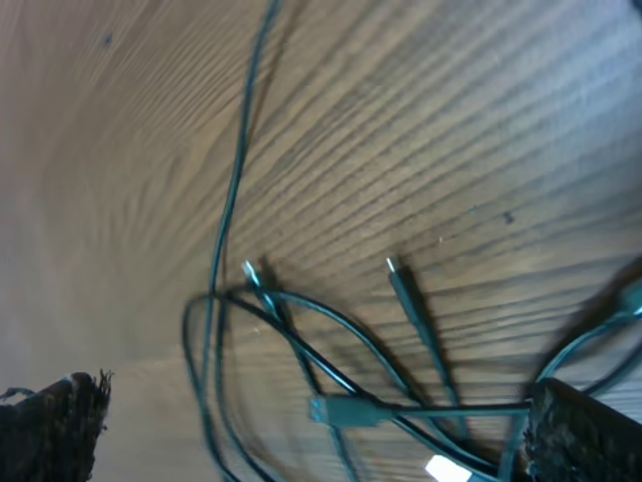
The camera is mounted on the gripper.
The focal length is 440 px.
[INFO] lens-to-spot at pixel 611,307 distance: 14.5 centimeters
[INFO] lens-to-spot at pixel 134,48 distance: 29.0 centimeters
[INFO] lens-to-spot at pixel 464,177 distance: 16.8 centimeters
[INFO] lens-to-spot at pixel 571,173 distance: 14.5 centimeters
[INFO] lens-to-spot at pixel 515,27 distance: 14.7 centimeters
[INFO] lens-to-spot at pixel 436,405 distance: 19.7 centimeters
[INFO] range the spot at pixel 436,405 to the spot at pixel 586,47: 15.2 centimeters
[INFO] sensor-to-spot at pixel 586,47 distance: 13.6 centimeters
